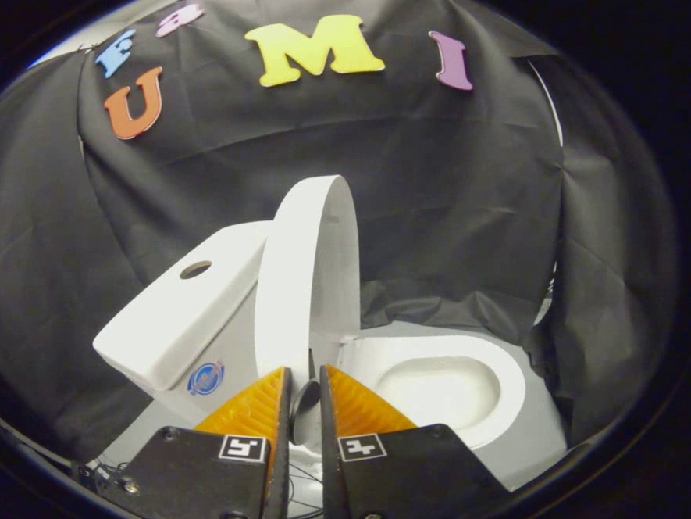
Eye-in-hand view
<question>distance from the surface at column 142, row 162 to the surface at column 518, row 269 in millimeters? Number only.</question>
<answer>1585</answer>
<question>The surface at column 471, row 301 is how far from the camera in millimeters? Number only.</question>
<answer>1050</answer>
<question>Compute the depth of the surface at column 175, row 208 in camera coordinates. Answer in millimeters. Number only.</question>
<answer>796</answer>
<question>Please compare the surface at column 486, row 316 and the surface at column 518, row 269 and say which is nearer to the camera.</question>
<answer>surface at column 518, row 269</answer>
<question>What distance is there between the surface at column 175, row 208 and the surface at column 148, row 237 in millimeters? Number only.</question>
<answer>199</answer>
